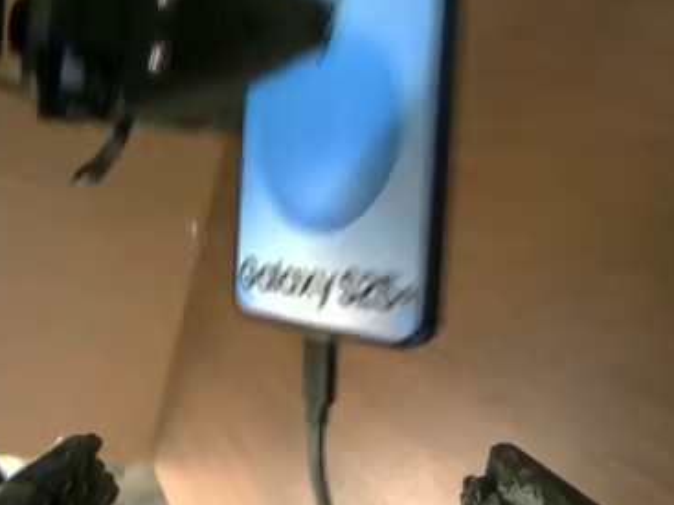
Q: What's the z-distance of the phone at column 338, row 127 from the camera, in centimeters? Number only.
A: 16.1
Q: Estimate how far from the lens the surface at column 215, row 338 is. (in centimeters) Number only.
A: 77.7
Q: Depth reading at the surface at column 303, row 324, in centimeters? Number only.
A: 16.5
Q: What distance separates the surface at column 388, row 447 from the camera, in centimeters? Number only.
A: 43.7
